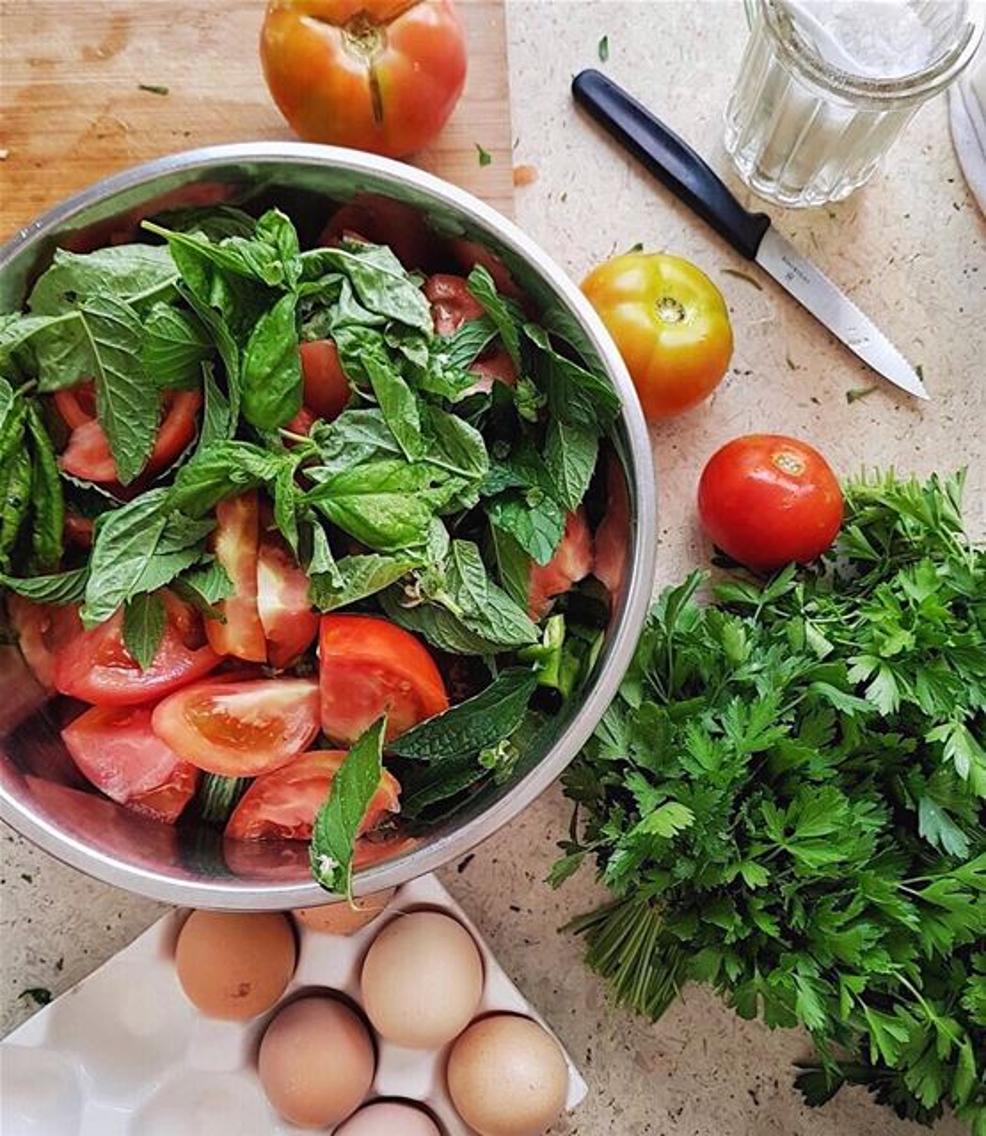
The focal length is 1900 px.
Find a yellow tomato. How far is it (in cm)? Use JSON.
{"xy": [663, 327], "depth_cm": 73.0}
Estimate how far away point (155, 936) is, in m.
0.743
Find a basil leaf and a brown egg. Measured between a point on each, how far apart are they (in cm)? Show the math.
Basil leaf: at (121, 382), depth ~ 64.4 cm
Brown egg: at (421, 980), depth ~ 71.7 cm
Gap in the image plane ~ 24.0 cm
Depth gap = 71.7 - 64.4 = 7.3 cm
Straight-line distance = sqrt(gap in the image plane**2 + depth gap**2) = sqrt(24.0**2 + 7.3**2) = 25.1 cm
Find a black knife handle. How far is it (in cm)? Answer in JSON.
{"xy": [670, 160], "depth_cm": 78.1}
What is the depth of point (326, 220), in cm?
69.7
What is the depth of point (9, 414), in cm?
64.0
